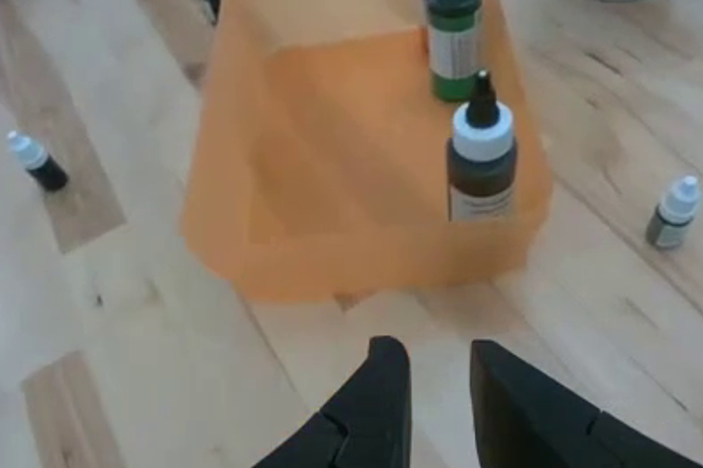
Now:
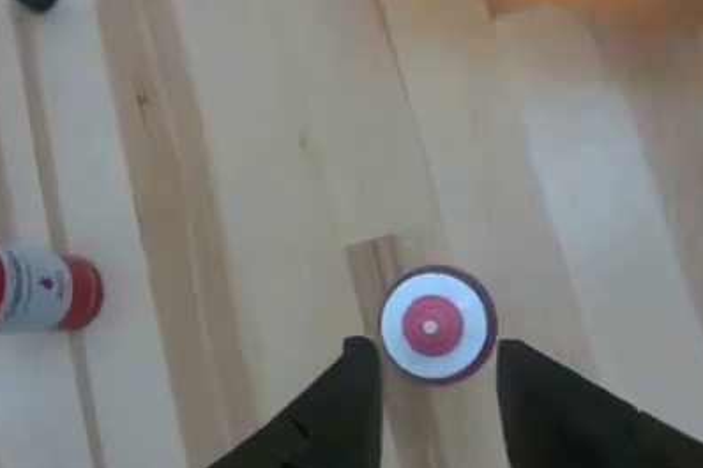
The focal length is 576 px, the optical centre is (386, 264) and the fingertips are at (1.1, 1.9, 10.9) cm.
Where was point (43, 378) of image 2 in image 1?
out of view
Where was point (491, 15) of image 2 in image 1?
[343, 309]
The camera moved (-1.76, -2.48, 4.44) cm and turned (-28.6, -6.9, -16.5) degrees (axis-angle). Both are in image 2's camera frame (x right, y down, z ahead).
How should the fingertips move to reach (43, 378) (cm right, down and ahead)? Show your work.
Same point in image 1: out of view, so can't triangulate
Depth ≈ 26.2 cm
Right of the camera ≈ -15.8 cm
Down from the camera ≈ 5.3 cm
From the fingertips = (right, down, depth) - fingertips = (-15.8, 5.3, 26.2) - (1.1, 1.9, 10.9) = (-16.9, 3.4, 15.3) cm
If I closed now, would that point be between the fingertips? no
